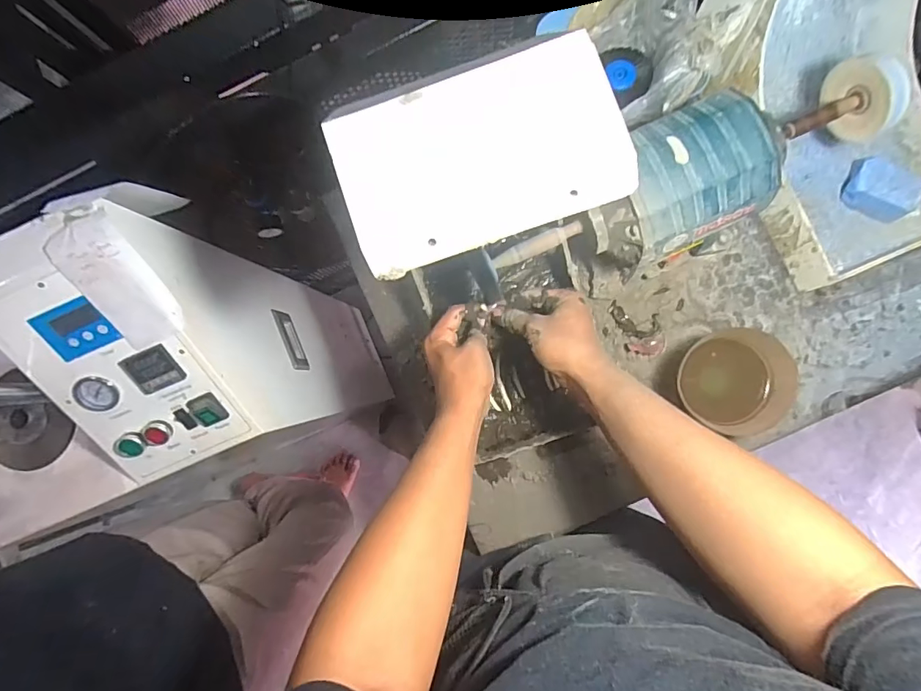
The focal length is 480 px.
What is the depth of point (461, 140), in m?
0.314
